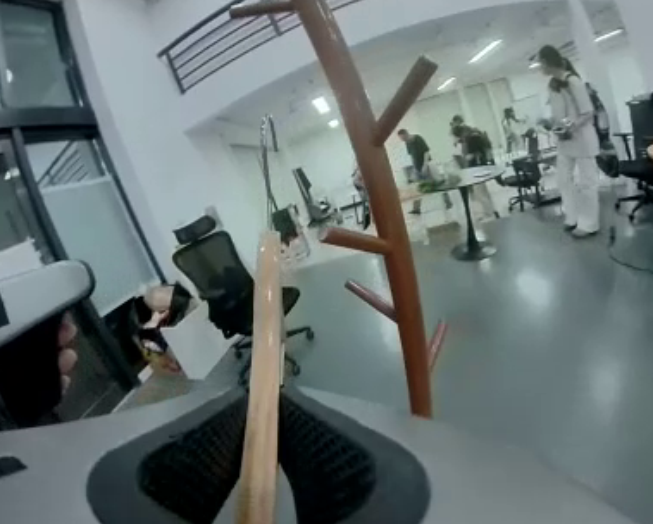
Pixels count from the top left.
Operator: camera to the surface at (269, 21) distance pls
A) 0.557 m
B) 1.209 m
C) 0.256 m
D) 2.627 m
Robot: D)
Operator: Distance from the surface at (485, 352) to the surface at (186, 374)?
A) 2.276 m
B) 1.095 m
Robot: A)
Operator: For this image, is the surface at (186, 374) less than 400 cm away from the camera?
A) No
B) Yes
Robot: B)
